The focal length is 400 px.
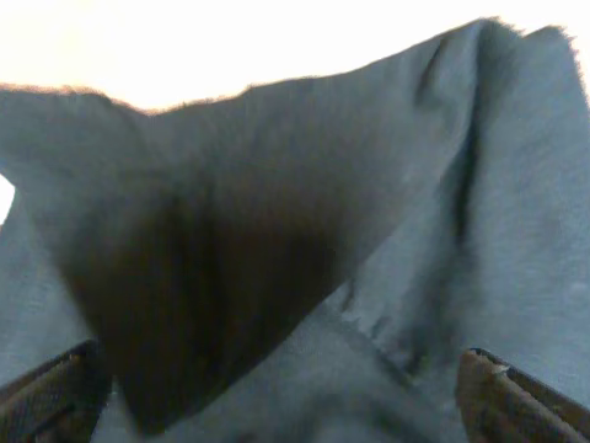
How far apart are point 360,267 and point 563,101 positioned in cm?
9.2

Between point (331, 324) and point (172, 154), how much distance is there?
0.09 metres

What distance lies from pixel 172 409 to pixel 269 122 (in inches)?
4.31

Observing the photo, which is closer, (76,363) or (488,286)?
(76,363)

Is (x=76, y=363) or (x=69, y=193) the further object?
(x=69, y=193)

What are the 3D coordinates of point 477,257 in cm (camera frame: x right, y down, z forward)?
(6.6, 1.3, 14.6)

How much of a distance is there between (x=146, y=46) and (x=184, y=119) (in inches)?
1.21

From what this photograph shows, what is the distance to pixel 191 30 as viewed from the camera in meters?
0.14

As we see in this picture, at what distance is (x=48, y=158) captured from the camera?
0.15 meters

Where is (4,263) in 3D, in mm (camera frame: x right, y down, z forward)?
(-114, 17, 152)

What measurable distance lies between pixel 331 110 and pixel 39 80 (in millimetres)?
111

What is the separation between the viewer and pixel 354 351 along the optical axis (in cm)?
14.4

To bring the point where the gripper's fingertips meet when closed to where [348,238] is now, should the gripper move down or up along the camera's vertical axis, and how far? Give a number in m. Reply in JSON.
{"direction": "up", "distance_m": 0.028}

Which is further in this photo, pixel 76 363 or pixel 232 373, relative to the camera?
pixel 232 373

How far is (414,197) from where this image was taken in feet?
0.48

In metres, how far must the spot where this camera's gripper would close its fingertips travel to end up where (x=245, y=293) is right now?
0.05

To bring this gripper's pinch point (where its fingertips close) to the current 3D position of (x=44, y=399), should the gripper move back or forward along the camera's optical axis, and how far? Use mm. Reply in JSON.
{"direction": "back", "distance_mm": 25}

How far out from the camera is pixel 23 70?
5.82 inches

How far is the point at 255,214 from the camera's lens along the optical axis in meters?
0.14

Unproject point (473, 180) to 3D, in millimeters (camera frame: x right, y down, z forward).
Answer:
(64, -15, 144)

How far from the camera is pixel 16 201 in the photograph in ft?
0.49

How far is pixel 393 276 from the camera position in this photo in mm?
147

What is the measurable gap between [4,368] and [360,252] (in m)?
0.15

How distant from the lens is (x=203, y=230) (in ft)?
0.48

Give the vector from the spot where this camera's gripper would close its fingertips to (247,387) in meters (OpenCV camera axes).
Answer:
(-0.014, 0.026, 0.048)
